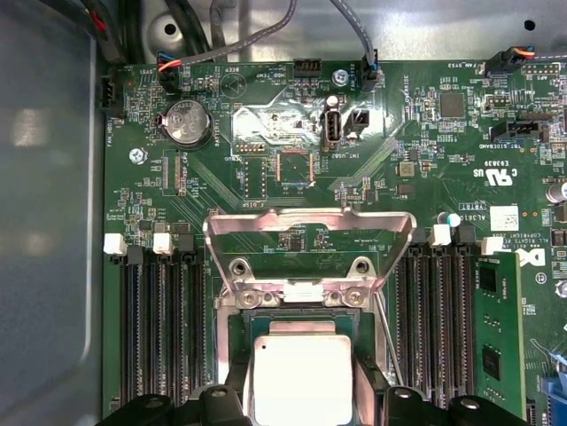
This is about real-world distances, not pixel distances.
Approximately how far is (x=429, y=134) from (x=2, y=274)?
17.3 cm

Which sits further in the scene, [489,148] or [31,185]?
[489,148]

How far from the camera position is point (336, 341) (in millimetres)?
148

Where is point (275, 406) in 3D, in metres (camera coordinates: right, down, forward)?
(-0.003, 0.080, 0.146)

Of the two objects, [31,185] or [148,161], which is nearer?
[31,185]

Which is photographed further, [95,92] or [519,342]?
[95,92]

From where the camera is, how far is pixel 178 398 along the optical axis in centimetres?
15.5

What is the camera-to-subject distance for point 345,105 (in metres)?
0.163

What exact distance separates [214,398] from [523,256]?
0.147 meters

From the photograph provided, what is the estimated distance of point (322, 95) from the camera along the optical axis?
0.536ft

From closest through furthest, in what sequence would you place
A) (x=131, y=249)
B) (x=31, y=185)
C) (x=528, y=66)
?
(x=31, y=185), (x=131, y=249), (x=528, y=66)

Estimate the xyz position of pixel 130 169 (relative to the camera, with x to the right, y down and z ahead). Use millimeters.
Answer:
(-71, -22, 162)

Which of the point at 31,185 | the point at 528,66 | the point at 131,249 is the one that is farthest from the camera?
the point at 528,66

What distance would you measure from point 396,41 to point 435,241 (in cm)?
10.6

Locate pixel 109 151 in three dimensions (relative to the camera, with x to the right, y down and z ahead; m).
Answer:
(-0.081, -0.031, 0.162)

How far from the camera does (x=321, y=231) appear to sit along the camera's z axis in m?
0.160

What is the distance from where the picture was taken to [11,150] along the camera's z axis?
0.111 m

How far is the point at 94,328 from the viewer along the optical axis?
15.4 centimetres

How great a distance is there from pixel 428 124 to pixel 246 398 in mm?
139

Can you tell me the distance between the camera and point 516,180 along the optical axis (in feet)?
0.528

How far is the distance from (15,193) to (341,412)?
5.80 inches

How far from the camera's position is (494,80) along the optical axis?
0.536 ft

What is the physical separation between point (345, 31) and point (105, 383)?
8.06 inches
